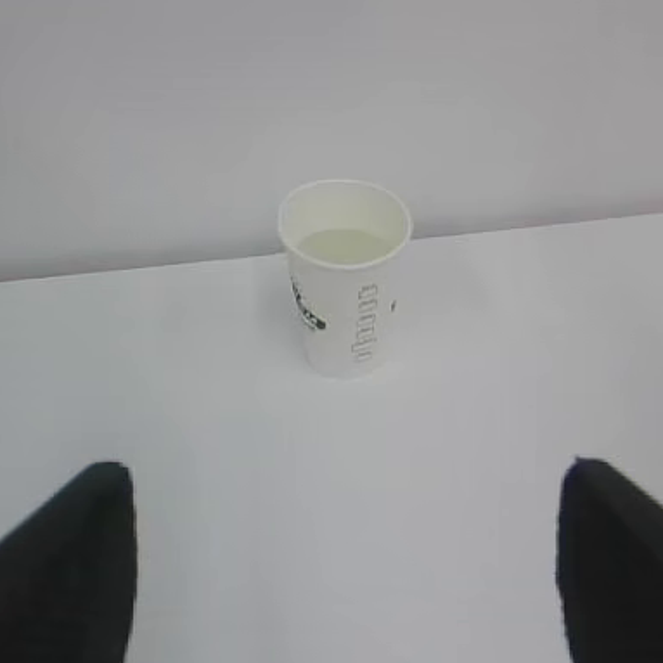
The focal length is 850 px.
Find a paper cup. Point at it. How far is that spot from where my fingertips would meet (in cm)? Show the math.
Where the fingertips would meet: pixel (346, 524), depth ≈ 12.0 cm
Paper cup: pixel (343, 229), depth ≈ 57.6 cm
Forward = object depth - fingertip depth = 57.6 - 12.0 = 45.6 cm
Right of the fingertips ≈ 0.7 cm
Down from the fingertips ≈ -8.0 cm
Straight-line distance = √(forward² + right² + down²) = √(45.6² + 0.7² + (-8.0)²) = 46.3 cm
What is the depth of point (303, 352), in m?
0.608
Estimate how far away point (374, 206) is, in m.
0.556
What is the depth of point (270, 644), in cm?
45.1
